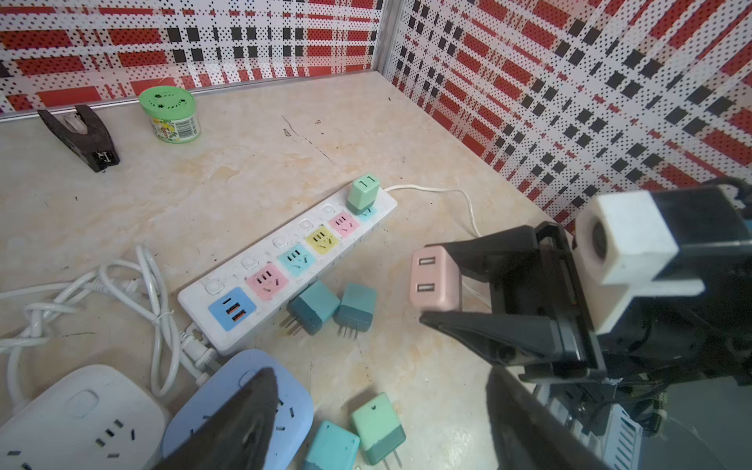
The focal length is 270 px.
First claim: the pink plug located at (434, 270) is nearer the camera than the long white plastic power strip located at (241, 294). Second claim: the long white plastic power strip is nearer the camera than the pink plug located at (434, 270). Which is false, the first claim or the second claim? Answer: the second claim
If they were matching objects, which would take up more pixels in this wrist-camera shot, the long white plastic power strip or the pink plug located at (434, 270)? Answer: the pink plug
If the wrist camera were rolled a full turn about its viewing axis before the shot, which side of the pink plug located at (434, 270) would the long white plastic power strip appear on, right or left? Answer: left
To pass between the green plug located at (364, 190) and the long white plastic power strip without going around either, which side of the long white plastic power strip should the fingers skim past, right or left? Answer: right
